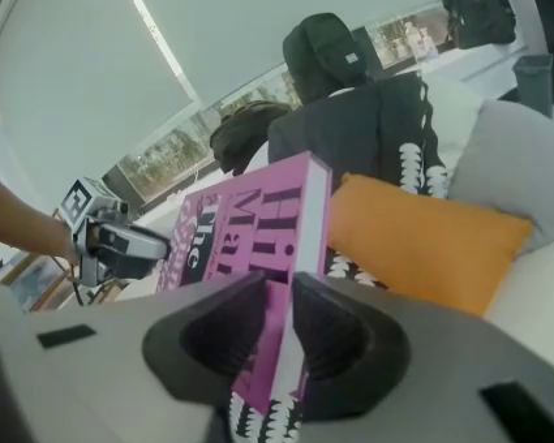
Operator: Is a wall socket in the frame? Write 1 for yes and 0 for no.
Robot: 0
Operator: Could you work out the distance between the spot at pixel (x=274, y=46) and the book located at (x=244, y=216)?
Robot: Best guess: 910 mm.
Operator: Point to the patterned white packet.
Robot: No patterned white packet in view, so I can't say.
